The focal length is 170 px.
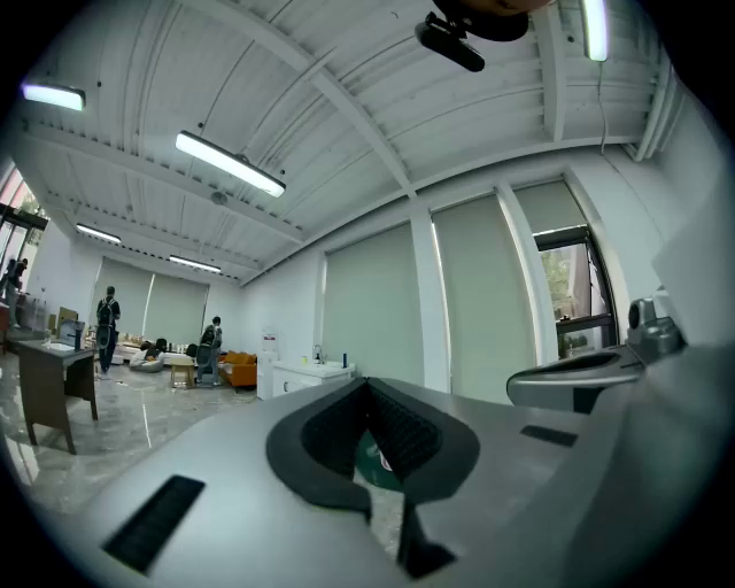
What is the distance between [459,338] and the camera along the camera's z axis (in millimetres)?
1534

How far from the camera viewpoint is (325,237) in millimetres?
2794

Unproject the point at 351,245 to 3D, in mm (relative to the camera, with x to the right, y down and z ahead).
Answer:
(-238, -769, 2620)

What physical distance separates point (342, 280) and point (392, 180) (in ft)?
4.992

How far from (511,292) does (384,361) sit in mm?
1500

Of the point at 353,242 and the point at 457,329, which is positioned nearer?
the point at 457,329

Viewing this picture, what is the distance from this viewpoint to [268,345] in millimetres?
2828

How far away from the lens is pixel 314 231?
2679 mm

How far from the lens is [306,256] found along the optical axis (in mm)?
3024

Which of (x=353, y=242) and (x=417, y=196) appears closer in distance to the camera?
(x=417, y=196)

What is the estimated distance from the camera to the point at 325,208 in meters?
2.331

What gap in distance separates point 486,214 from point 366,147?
144.9 cm

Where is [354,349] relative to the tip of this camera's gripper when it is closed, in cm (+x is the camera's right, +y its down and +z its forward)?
(-17.8, 65.9, 207.5)

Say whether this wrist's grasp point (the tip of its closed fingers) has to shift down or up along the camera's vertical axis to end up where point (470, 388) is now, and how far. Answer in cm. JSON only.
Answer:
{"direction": "down", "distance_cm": 82.7}

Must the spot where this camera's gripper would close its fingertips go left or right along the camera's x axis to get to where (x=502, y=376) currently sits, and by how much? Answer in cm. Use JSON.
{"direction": "right", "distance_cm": 119.8}

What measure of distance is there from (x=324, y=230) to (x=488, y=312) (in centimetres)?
239.3

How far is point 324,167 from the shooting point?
1.668 metres

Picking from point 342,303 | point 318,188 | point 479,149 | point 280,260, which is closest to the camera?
point 479,149

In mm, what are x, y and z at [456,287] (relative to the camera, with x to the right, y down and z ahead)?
(904, -73, 1650)

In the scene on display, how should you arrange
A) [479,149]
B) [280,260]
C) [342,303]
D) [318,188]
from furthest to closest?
1. [280,260]
2. [342,303]
3. [318,188]
4. [479,149]

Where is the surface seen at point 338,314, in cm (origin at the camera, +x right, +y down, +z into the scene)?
(-42.3, 28.0, 248.1)

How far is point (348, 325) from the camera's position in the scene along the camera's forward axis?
2.318 metres

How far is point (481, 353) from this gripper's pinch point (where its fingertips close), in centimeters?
172.2

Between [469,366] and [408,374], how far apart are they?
0.621m

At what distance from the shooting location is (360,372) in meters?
2.057

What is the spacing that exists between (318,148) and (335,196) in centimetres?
72.0
